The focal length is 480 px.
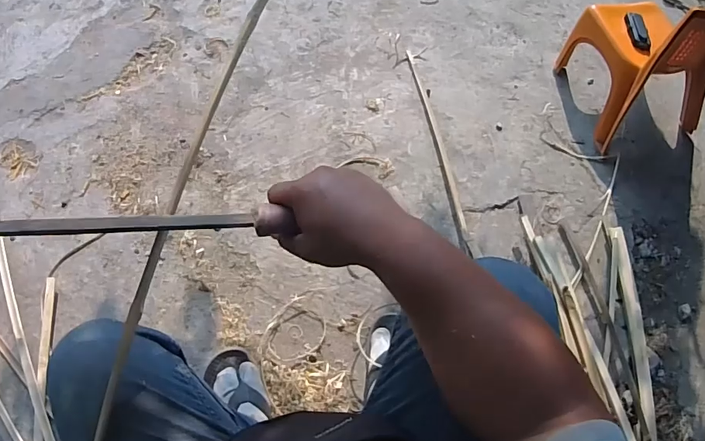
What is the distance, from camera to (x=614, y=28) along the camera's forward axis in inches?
35.30

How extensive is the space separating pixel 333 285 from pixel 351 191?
0.481 m

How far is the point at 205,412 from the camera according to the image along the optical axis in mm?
446

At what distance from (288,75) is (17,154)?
0.684m

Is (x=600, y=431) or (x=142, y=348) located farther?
(x=142, y=348)

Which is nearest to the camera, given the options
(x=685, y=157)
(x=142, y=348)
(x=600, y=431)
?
(x=600, y=431)

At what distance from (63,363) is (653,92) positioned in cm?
140.3

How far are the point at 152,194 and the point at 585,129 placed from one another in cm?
97.9

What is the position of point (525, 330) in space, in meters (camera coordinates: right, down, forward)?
(0.131, 0.082, 0.337)

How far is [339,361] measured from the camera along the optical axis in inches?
31.85

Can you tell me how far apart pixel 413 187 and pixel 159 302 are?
0.535 m

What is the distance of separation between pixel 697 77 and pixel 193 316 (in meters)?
1.240

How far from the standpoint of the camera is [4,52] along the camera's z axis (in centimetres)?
106.6

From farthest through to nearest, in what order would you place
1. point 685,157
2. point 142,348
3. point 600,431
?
point 685,157 > point 142,348 > point 600,431

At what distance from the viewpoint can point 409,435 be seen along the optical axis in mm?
400

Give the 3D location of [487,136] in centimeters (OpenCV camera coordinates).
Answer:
(29.5, -17.9, 100.1)

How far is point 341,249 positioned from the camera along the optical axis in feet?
1.316

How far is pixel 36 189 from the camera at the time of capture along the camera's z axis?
2.911 ft

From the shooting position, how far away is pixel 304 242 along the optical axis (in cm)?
41.2

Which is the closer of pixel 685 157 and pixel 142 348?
pixel 142 348

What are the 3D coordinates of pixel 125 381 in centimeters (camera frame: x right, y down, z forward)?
(-21.3, 15.5, 40.0)

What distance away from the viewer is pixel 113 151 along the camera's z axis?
3.090 feet
